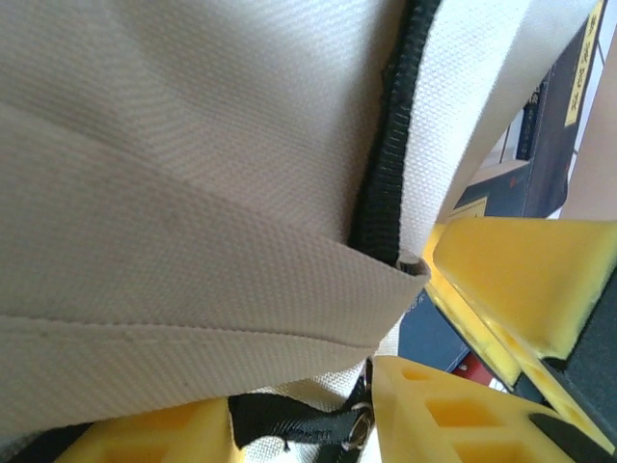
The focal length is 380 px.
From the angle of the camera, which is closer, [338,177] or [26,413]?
[26,413]

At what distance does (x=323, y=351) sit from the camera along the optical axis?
0.068 m

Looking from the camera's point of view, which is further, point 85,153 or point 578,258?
point 578,258

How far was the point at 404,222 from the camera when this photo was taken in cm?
7.2

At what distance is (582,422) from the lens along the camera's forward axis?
0.093 metres

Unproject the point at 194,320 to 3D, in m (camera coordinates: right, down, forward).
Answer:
(-0.016, 0.012, 0.053)

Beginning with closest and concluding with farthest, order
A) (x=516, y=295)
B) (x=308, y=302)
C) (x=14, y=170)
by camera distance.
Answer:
(x=14, y=170), (x=308, y=302), (x=516, y=295)

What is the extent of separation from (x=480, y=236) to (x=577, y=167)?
0.498m

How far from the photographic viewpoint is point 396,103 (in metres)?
0.064

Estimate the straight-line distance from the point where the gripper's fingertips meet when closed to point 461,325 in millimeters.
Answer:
73

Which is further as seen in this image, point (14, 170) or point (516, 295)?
point (516, 295)

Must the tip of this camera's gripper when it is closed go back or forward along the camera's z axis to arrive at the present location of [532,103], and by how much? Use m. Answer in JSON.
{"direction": "forward", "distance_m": 0.150}

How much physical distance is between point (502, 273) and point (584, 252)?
1.7 cm

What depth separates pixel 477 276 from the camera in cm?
9.4

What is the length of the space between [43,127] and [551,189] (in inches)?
15.28

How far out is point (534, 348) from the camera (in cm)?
8.1

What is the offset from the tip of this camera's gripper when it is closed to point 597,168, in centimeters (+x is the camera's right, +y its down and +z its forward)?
(36.5, -11.7, 38.2)

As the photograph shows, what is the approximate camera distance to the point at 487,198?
20.0 cm

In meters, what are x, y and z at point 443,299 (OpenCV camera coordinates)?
(0.049, 0.024, 0.136)

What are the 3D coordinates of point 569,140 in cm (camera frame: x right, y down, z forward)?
(23.0, -8.2, 33.1)

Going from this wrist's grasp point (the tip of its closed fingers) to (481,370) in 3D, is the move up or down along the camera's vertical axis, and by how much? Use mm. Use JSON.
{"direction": "down", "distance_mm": 59}

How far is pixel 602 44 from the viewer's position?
1.266 ft

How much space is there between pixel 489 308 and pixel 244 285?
63 mm

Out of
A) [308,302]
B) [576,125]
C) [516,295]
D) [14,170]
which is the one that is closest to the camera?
[14,170]

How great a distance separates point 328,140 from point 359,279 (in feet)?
0.079

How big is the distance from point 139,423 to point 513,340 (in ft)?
0.268

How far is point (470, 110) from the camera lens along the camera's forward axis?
0.069 meters
